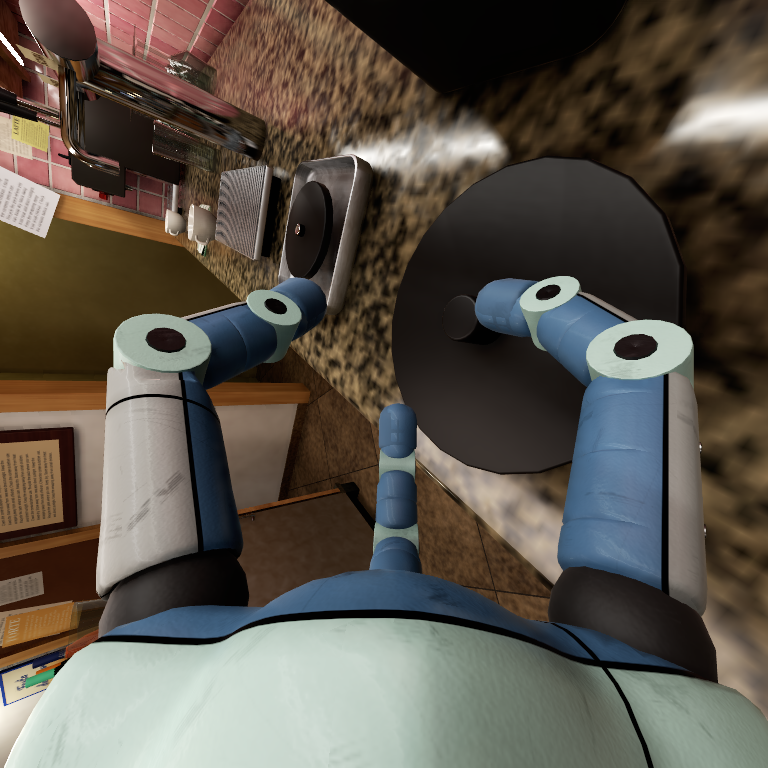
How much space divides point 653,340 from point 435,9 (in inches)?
9.56

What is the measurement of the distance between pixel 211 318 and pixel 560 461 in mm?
175

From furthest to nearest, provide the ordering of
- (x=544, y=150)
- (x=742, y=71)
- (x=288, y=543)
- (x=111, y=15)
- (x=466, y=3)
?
(x=288, y=543) → (x=111, y=15) → (x=544, y=150) → (x=466, y=3) → (x=742, y=71)

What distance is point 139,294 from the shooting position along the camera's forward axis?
9.120 feet

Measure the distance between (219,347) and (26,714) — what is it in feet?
13.959

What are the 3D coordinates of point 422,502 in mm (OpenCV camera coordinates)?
(192, 590, 1645)

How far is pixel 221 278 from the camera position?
2.919 ft

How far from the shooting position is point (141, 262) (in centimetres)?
269.9

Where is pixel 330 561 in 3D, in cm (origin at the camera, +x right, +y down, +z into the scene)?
(-24.9, 82.5, 153.6)

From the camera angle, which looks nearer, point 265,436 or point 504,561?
point 504,561

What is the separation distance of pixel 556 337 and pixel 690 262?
131mm

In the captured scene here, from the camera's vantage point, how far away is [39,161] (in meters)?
1.376

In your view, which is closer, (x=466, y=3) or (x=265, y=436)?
(x=466, y=3)

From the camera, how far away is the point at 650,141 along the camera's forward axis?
0.169 m

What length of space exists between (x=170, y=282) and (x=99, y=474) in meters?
1.669

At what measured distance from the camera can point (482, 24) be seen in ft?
0.628

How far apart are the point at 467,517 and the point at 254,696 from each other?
61.39 inches

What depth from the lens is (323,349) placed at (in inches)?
17.32

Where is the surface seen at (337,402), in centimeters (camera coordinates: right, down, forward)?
(-32.3, 12.8, 229.6)

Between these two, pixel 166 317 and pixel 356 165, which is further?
pixel 356 165

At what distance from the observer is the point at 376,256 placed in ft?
1.149

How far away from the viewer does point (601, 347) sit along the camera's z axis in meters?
0.072

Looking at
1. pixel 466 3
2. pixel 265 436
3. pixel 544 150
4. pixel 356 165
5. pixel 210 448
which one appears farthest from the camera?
pixel 265 436
